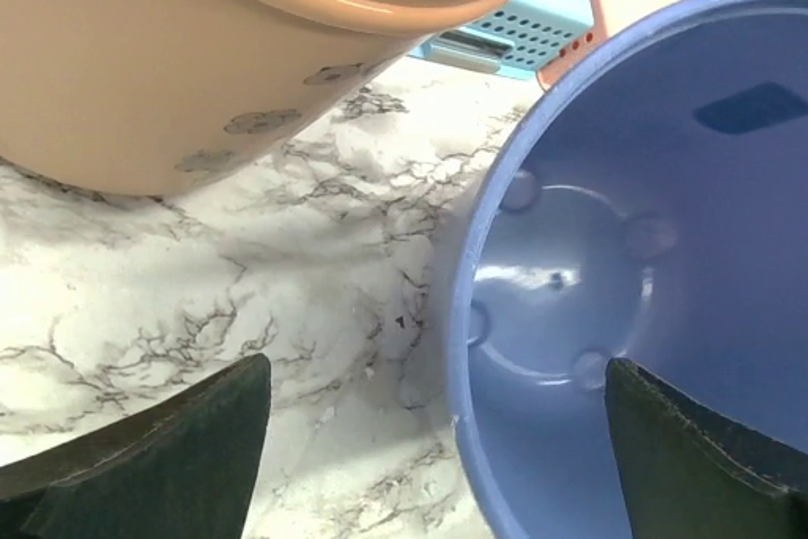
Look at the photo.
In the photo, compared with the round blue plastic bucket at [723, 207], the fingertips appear lower.
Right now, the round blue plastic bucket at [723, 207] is 241 millimeters from the gripper tips.
